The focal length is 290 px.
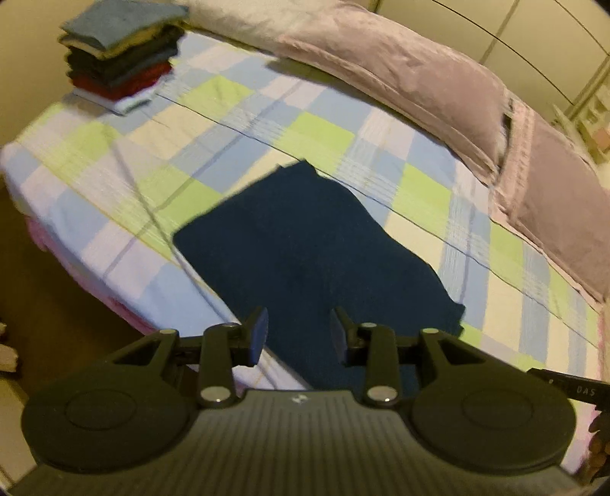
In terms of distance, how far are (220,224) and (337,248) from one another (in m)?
0.196

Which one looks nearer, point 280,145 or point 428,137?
point 280,145

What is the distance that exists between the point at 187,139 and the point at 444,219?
61.2cm

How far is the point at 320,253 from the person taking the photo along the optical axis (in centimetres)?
45.8

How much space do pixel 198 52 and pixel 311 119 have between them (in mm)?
464

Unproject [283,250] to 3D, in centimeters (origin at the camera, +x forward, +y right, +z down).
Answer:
(45.1, -3.2, 0.5)

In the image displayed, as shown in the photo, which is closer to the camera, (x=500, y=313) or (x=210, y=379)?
(x=210, y=379)

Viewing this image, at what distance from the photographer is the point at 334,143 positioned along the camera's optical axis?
64.2 cm

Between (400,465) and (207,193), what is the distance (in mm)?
519

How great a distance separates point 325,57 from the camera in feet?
2.182

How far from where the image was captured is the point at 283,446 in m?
0.046

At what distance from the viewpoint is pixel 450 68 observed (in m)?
0.670

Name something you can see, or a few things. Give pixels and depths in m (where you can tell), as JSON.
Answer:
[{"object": "checked bedspread", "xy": [236, 114], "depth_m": 0.616}, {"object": "folded dark blue garment", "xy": [305, 248], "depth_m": 0.457}, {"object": "floor", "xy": [45, 289]}]

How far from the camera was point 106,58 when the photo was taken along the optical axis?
405mm

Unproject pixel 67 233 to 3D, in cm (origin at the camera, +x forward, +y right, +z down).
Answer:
(38.6, -42.9, -2.5)

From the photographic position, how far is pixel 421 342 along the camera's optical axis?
8.9cm

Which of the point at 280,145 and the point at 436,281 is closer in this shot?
the point at 436,281

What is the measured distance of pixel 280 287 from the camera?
0.424 m
